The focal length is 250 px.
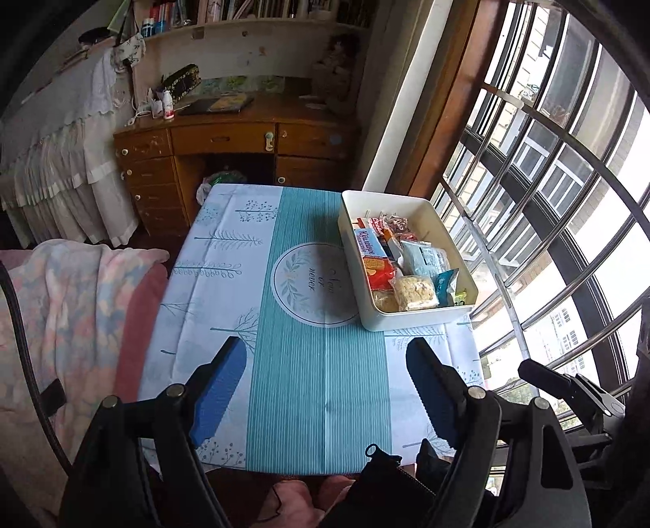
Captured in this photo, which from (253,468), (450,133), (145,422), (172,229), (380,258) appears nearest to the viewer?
(145,422)

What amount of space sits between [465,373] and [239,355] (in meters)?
0.485

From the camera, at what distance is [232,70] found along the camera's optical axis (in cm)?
101.5

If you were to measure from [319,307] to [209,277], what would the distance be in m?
0.229

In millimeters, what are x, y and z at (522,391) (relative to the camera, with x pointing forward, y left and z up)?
(390, -453, -264)

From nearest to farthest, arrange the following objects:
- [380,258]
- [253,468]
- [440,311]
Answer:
[253,468]
[440,311]
[380,258]

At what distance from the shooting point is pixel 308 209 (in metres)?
0.631

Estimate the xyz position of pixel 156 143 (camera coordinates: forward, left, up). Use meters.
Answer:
(0.853, 0.773, 0.610)

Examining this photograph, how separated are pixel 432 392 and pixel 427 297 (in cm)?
34.4

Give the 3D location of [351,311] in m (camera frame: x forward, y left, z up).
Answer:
(0.476, -0.054, -0.069)

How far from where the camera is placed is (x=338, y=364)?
410mm

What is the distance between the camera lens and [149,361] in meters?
0.348

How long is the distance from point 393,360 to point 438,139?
2.296ft

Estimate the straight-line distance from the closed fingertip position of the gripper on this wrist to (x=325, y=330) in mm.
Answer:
322

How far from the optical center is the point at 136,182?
998mm

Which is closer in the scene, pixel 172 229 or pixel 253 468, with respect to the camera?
pixel 253 468

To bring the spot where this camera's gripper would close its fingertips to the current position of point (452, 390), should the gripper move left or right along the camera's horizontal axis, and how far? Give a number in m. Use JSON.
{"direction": "right", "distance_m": 0.047}

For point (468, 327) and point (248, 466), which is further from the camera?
point (468, 327)

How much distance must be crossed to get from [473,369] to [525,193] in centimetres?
43.2

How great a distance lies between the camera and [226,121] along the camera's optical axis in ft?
2.753

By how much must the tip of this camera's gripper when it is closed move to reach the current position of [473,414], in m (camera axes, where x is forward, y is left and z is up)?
(-0.067, -0.050, -0.012)

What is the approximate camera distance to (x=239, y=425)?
1.057 ft

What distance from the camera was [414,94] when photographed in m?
0.606

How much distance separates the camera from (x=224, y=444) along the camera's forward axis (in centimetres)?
29.8

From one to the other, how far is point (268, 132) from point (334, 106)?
34.3 cm

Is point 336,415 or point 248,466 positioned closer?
point 248,466

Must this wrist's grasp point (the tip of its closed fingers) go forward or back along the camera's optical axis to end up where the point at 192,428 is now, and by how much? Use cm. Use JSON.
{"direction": "back", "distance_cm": 6.9}
